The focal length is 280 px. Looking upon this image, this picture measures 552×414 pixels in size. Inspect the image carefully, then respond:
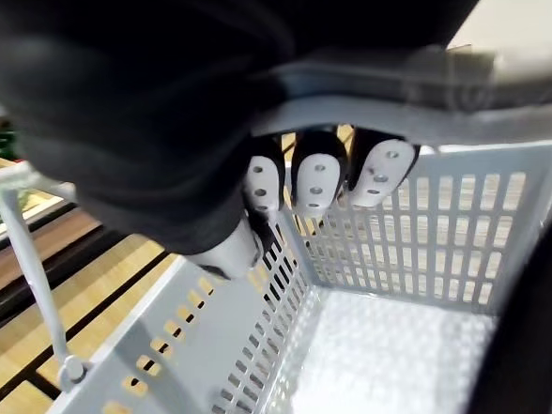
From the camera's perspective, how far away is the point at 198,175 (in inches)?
2.35

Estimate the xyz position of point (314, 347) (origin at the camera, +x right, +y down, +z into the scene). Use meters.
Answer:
(0.041, 0.153, 0.302)

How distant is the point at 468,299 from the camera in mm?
274

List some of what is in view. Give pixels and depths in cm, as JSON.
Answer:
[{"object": "basket", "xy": [437, 239], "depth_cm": 25.2}]

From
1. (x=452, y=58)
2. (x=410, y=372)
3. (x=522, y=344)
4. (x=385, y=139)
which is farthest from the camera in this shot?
(x=410, y=372)

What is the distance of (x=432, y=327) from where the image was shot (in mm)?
281

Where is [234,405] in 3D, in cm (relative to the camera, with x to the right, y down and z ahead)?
(-3.7, 17.4, 23.9)

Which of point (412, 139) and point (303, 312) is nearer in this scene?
point (412, 139)

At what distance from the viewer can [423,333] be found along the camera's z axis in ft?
0.913

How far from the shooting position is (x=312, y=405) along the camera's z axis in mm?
263

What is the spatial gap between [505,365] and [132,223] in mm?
246

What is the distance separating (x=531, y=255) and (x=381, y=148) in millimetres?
191

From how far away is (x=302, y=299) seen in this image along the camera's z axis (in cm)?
34.5

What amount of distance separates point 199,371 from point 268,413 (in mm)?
108

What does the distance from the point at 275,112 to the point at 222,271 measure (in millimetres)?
60

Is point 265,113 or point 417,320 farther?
point 417,320

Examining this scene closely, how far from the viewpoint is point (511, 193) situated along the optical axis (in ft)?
0.644

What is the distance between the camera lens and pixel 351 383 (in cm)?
26.6
